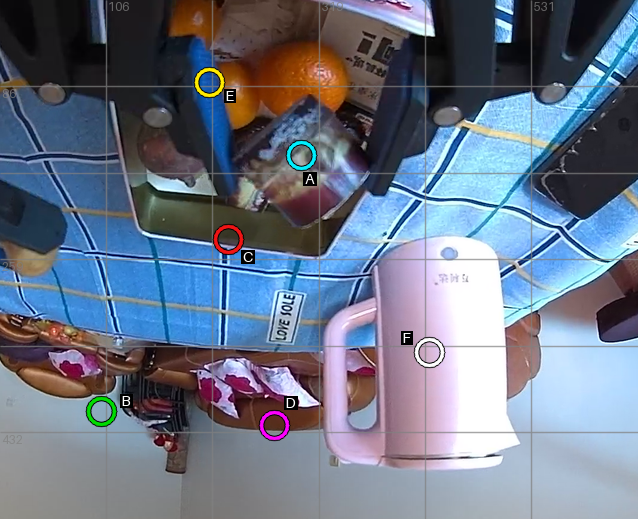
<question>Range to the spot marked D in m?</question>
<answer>approx. 2.85 m</answer>
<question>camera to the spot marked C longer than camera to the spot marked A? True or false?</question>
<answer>true</answer>
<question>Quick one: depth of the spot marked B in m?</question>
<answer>approx. 3.43 m</answer>
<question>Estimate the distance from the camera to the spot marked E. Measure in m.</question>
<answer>approx. 0.08 m</answer>
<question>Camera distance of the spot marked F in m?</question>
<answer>approx. 0.31 m</answer>
